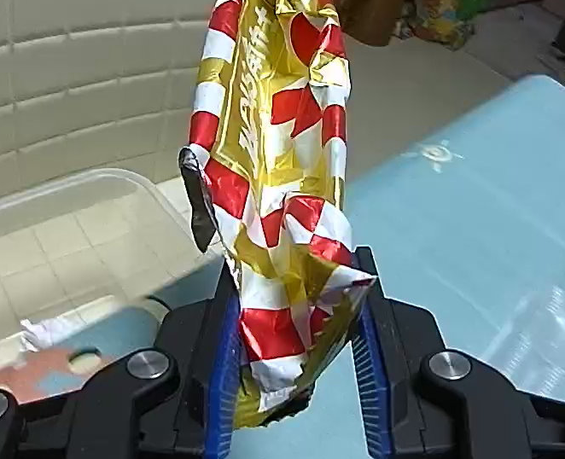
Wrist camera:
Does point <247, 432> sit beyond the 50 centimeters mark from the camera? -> Nope
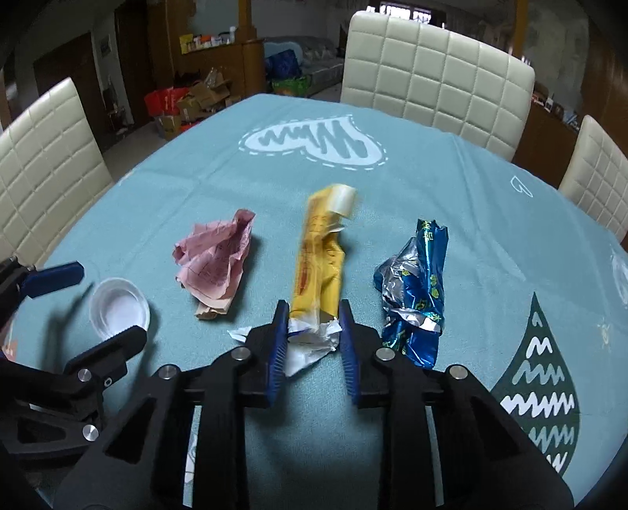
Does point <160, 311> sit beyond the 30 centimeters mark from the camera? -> Nope
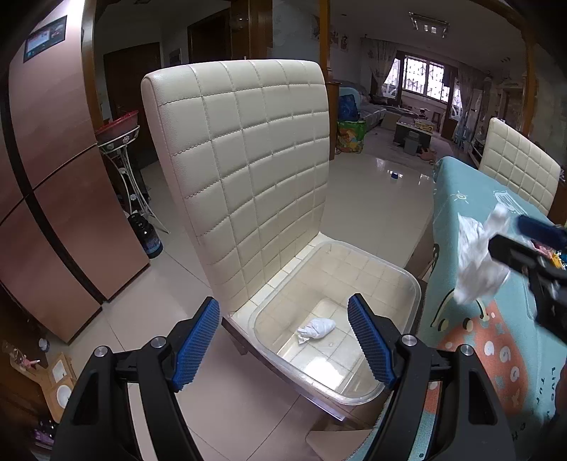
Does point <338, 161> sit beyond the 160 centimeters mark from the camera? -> Yep
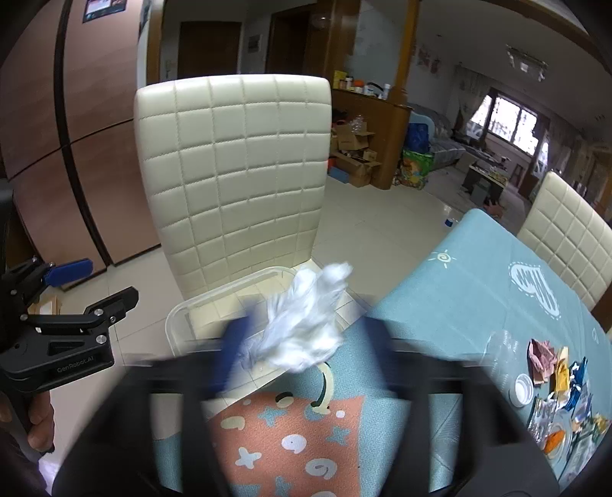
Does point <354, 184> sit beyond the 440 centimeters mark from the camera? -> Nope
